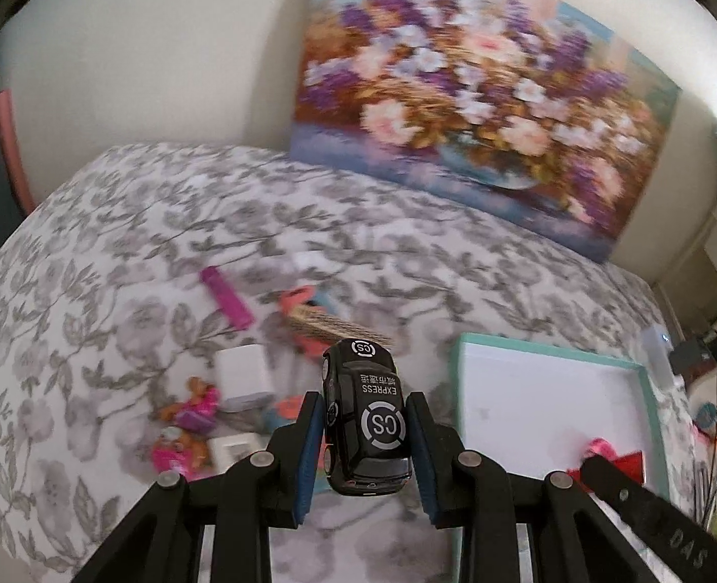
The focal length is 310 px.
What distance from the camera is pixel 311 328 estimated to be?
235mm

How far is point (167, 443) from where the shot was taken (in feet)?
0.53

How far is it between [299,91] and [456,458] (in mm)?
505

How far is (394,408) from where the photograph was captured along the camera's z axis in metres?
0.11

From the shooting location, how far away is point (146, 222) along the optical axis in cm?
34.4

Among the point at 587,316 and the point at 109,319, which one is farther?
the point at 587,316

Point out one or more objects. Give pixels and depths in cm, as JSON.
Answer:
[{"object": "flower painting", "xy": [475, 115], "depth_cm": 37.8}, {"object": "black toy car", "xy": [365, 420], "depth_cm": 10.4}]

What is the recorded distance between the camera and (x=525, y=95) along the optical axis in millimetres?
335

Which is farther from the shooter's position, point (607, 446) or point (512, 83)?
point (512, 83)

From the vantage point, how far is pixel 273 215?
1.239ft

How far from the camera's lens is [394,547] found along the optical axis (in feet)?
0.54

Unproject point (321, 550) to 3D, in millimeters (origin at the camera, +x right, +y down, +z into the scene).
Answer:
(-26, 175, 157)

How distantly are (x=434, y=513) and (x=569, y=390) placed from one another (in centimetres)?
29.5

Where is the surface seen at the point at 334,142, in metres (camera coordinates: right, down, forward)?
(-0.037, -0.236, 0.451)

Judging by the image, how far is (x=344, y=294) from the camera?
30.6cm

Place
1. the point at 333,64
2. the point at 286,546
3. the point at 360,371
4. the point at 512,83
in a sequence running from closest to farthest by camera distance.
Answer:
the point at 360,371, the point at 286,546, the point at 512,83, the point at 333,64

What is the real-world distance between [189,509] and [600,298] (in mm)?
541

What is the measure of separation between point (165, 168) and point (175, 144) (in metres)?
0.12
